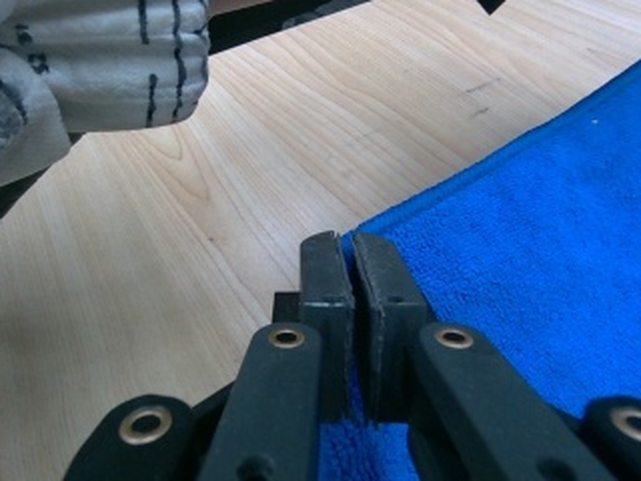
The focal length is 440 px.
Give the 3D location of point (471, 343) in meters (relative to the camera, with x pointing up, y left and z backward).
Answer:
(-0.016, -0.024, -0.069)

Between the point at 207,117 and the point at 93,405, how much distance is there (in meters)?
0.18

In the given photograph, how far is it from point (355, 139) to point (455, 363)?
211mm

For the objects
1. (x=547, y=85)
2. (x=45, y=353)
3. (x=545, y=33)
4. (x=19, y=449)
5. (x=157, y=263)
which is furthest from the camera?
(x=545, y=33)

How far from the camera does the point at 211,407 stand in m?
0.07

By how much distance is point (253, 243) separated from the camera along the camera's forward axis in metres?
0.21

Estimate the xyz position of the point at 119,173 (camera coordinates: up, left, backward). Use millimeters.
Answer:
(39, 116, -246)

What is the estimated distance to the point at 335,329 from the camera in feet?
0.25

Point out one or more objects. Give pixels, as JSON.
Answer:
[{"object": "blue cloth", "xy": [583, 249]}]

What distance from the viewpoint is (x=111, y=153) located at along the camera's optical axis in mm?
258

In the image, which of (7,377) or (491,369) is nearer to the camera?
(491,369)

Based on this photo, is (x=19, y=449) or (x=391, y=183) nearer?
(x=19, y=449)

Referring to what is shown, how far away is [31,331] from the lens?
18.3 cm

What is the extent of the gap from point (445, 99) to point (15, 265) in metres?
0.26

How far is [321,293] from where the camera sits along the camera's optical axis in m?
0.08

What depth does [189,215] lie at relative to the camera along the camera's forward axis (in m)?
0.22

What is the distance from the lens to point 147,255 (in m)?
0.21

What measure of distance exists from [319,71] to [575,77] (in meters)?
0.17
